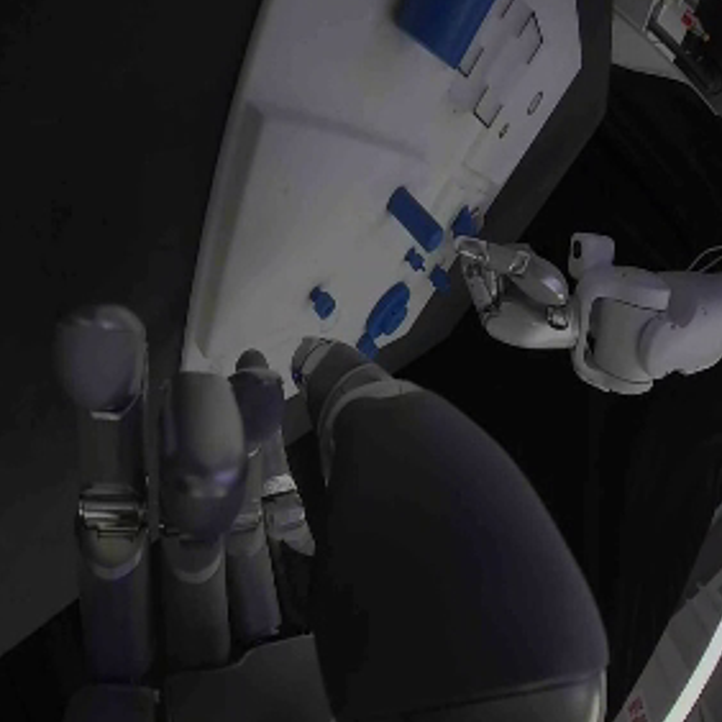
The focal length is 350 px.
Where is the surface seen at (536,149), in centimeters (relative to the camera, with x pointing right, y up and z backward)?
(23.4, 23.3, -40.7)

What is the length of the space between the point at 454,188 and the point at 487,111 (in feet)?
0.292

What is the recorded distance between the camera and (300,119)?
0.130 m

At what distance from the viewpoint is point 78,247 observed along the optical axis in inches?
3.96

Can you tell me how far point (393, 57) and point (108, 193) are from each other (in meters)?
0.136

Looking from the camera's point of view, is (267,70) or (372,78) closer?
(267,70)

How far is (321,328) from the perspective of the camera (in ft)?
0.932

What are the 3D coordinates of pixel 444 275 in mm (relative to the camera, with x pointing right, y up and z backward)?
(100, 84, -411)

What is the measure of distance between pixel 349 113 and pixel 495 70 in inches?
4.07

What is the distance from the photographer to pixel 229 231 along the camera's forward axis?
137 mm

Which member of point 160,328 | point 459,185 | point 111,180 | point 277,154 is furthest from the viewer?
point 459,185

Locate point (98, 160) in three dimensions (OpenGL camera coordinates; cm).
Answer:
(-8.6, 5.9, -9.0)

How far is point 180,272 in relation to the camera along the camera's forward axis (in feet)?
0.497

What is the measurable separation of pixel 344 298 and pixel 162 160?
163 mm

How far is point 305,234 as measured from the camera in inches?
6.86

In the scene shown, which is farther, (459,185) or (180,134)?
(459,185)

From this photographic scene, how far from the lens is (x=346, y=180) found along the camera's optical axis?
171 mm

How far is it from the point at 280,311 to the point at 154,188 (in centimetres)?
9.8

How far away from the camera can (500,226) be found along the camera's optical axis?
0.536m

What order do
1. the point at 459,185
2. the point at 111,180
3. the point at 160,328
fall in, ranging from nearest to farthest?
the point at 111,180, the point at 160,328, the point at 459,185

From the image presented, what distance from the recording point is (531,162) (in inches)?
16.92

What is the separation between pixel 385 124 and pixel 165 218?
0.399 ft

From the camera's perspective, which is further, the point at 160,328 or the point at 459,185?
the point at 459,185
